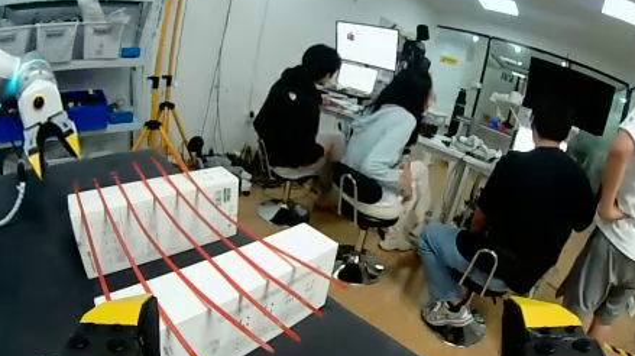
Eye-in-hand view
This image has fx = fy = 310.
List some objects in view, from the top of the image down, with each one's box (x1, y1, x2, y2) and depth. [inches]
computer monitor: [336, 22, 399, 72], 91.7 in
white plastic bin: [82, 22, 123, 59], 49.4 in
computer monitor: [337, 61, 378, 96], 101.3 in

